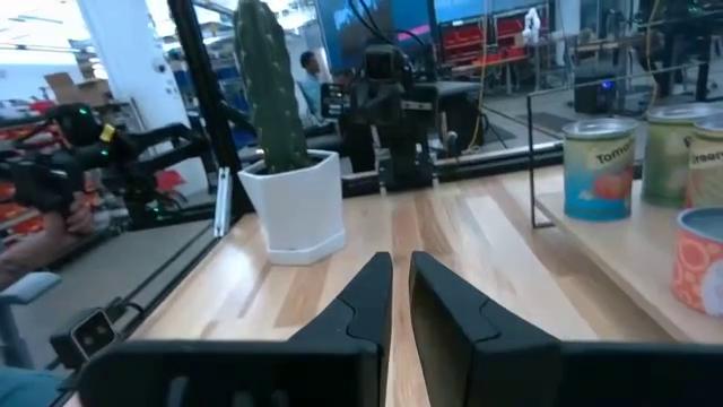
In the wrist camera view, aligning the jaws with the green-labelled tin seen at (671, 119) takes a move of thirty centimetres right and one centimetre up.
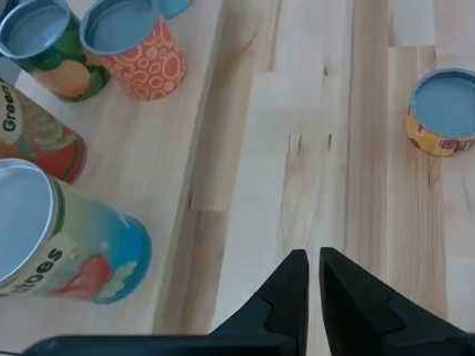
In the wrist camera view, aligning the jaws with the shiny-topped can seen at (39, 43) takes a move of twenty centimetres left and eight centimetres up.
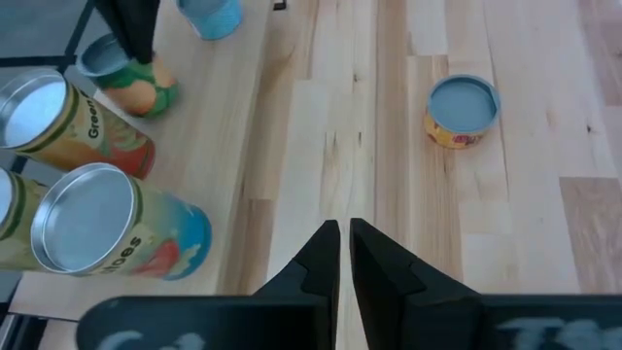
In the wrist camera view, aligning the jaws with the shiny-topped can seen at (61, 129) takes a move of nineteen centimetres left and one centimetre up.
